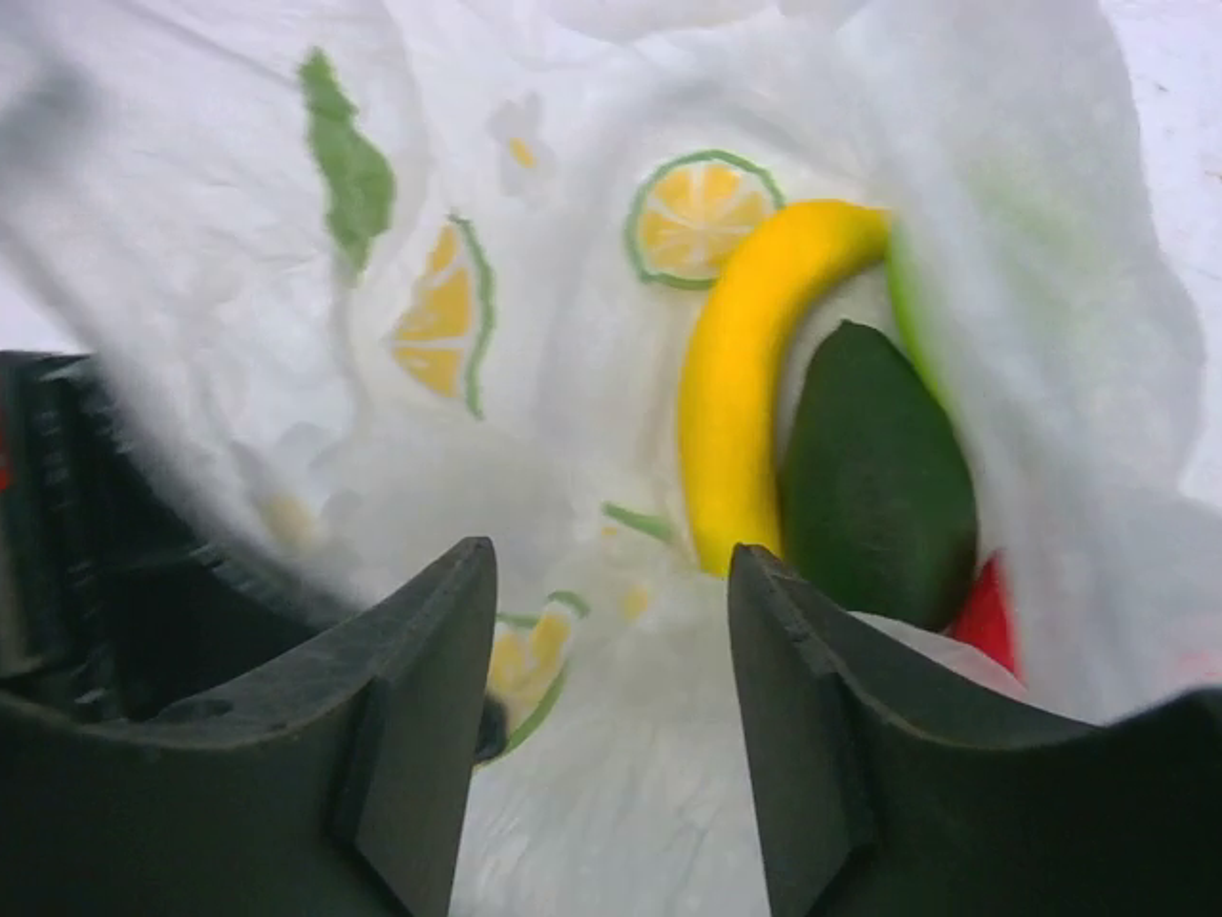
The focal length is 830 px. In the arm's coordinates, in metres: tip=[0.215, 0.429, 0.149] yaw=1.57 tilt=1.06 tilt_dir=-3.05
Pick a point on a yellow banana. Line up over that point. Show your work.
Yellow banana: pixel (739, 383)
Where the gripper would land: (684, 581)
Error right in the picture ≈ 0.021 m
Error up in the picture ≈ 0.064 m
Picture right, in the arm's axes = (cos(yaw), sin(yaw)) = (cos(1.57), sin(1.57)) = (0.001, 1.000)
Picture up, in the arm's axes = (-sin(yaw), cos(yaw)) = (-1.000, 0.001)
Move = error right × picture right + error up × picture up = 0.021 × (0.001, 1.000) + 0.064 × (-1.000, 0.001) = (-0.064, 0.021) m
New position = tip + move = (0.215, 0.429) + (-0.064, 0.021) = (0.151, 0.450) m
Distance to move = √((-0.064)² + 0.021²) = 0.067 m
Lined up before the move (within 0.02 m)? 0.067 ≥ 0.02, so no
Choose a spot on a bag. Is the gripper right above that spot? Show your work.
Bag: pixel (1045, 287)
Where the gripper would land: (684, 581)
Error right in the picture ≈ 0.123 m
Error up in the picture ≈ 0.095 m
Picture right, in the arm's axes = (cos(yaw), sin(yaw)) = (cos(1.57), sin(1.57)) = (0.001, 1.000)
Picture up, in the arm's axes = (-sin(yaw), cos(yaw)) = (-1.000, 0.001)
Move = error right × picture right + error up × picture up = 0.123 × (0.001, 1.000) + 0.095 × (-1.000, 0.001) = (-0.095, 0.123) m
New position = tip + move = (0.215, 0.429) + (-0.095, 0.123) = (0.120, 0.552) m
Distance to move = √((-0.095)² + 0.123²) = 0.155 m
Lined up (within 0.02 m)? 0.155 ≥ 0.02, so no
